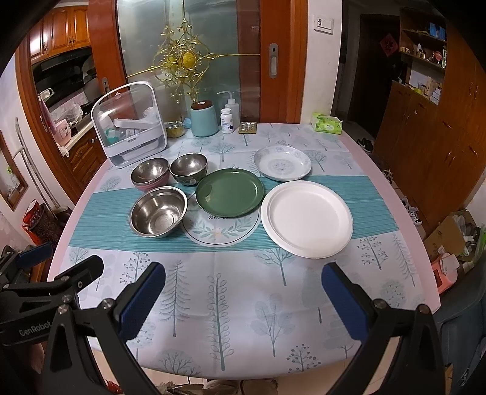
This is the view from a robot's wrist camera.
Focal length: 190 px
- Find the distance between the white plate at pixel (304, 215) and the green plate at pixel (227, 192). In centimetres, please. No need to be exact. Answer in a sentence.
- distance from the white plate at pixel (304, 215) to the green plate at pixel (227, 192) is roughly 20cm
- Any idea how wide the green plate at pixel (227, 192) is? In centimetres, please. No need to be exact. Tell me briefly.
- In reality, the green plate at pixel (227, 192) is 17cm wide.
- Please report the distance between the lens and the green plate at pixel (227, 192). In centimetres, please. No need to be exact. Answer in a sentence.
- In camera coordinates, the green plate at pixel (227, 192) has a depth of 48cm.
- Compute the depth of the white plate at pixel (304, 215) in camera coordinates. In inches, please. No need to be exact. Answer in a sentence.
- From the viewpoint of this photo, the white plate at pixel (304, 215) is 17in away.
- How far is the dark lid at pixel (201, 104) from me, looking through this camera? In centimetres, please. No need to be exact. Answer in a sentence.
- The dark lid at pixel (201, 104) appears at a camera distance of 62cm.
